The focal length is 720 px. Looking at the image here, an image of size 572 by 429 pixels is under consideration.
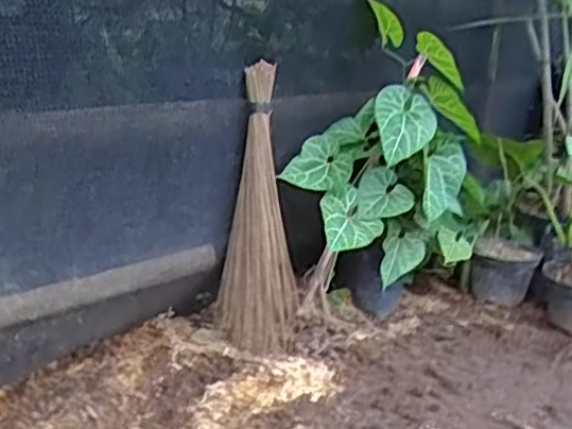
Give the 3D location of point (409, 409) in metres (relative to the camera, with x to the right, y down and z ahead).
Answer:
(0.237, 0.376, 1.394)

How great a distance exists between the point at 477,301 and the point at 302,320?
2.071 ft

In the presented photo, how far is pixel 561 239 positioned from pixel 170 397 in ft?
4.47

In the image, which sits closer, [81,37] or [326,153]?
[81,37]

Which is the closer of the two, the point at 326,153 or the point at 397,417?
the point at 397,417

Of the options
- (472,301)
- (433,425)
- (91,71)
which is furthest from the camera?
(472,301)

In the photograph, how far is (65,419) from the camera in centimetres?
120.5

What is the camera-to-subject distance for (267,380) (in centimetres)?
137.6

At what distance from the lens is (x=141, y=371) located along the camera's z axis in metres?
1.35

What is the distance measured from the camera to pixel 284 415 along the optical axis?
1.29 m

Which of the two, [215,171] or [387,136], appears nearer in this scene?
[215,171]

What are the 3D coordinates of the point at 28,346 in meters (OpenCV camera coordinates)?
(-0.435, 0.223, 1.194)

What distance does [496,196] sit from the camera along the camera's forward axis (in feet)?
7.60

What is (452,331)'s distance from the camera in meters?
1.78

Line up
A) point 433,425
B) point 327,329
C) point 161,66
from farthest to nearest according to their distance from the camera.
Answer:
point 327,329 → point 433,425 → point 161,66

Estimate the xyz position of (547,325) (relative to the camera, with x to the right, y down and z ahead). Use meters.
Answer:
(0.667, 0.284, 1.863)

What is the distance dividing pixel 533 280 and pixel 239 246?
97.7cm

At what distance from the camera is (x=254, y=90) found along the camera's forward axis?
1.40 metres

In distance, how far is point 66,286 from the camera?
1150 mm

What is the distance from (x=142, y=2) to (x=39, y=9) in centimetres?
18.9

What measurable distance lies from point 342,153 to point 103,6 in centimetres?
70.2

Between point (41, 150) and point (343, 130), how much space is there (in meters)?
0.85

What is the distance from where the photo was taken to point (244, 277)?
4.623 feet
